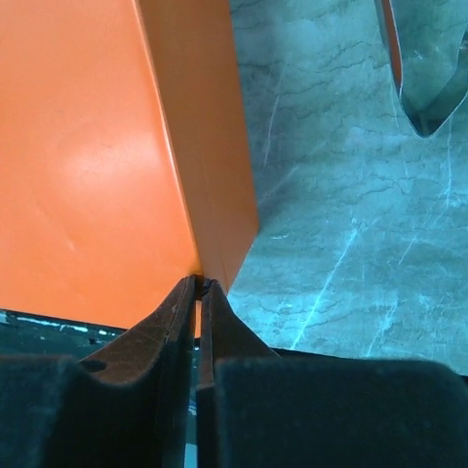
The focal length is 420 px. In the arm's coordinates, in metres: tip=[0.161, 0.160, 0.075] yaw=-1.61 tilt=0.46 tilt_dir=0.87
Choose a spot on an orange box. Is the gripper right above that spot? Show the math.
Orange box: pixel (24, 175)
Going straight down, the gripper lands at: (223, 245)
Gap right in the picture ≈ -0.069 m
Gap up in the picture ≈ 0.030 m
Picture right, in the arm's axes = (cos(yaw), sin(yaw)) = (cos(-1.61), sin(-1.61)) = (-0.039, -0.999)
Picture up, in the arm's axes = (-sin(yaw), cos(yaw)) = (0.999, -0.039)
Move = gap right * picture right + gap up * picture up = -0.069 * (-0.039, -0.999) + 0.030 * (0.999, -0.039) = (0.033, 0.068) m
Target = tip + move = (0.161, 0.160) + (0.033, 0.068) = (0.194, 0.228) m
Length of the move = sqrt(0.033^2 + 0.068^2) = 0.076 m
Lined up (within 0.02 m)? 0.076 >= 0.02, so no
